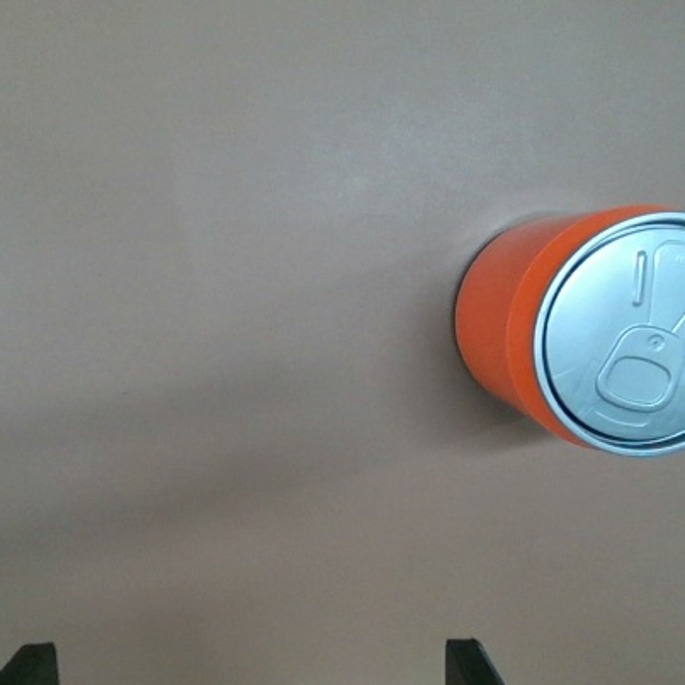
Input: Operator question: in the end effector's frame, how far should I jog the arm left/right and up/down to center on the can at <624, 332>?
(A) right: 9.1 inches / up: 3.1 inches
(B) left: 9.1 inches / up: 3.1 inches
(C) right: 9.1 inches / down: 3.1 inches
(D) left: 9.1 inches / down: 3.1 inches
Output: (A)
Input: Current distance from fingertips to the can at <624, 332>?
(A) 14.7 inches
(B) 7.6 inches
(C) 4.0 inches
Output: (A)
